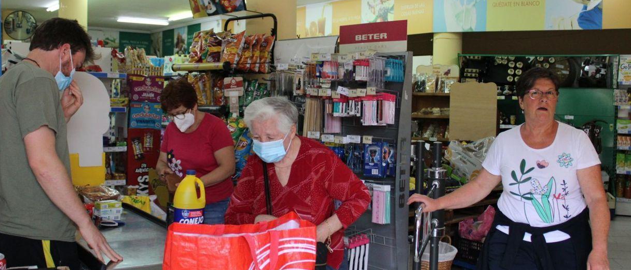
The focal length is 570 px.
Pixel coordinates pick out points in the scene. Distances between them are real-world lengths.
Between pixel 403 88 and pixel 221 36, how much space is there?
2.13 m

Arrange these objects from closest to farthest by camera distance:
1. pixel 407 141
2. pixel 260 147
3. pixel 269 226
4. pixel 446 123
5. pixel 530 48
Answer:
1. pixel 269 226
2. pixel 260 147
3. pixel 407 141
4. pixel 446 123
5. pixel 530 48

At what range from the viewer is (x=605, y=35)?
939 cm

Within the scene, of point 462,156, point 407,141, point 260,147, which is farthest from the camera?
point 462,156

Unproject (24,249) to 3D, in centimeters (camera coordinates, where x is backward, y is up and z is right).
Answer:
(-236, -47, -120)

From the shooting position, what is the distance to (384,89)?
4237 millimetres

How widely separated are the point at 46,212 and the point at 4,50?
4104 mm

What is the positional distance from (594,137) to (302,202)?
7436 mm

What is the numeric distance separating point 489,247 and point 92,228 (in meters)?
1.89

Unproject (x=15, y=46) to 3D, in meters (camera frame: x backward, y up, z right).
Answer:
(-5.77, 0.88, -3.02)

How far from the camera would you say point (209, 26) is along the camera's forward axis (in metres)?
17.0

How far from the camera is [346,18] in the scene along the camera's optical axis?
41.1 ft

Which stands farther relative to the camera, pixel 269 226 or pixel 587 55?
pixel 587 55

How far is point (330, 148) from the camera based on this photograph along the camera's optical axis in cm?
437

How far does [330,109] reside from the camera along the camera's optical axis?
4.29m

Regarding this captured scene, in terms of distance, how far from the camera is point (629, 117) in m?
8.72

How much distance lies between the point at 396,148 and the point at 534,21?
6.53 metres

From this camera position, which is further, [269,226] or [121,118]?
[121,118]

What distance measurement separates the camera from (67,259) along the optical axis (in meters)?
2.44

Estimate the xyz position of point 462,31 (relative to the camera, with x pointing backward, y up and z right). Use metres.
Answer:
(-10.30, 1.85, 2.63)

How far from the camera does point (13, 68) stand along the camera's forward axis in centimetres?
233

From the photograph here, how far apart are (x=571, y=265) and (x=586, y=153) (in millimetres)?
527

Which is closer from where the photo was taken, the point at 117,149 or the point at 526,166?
the point at 526,166
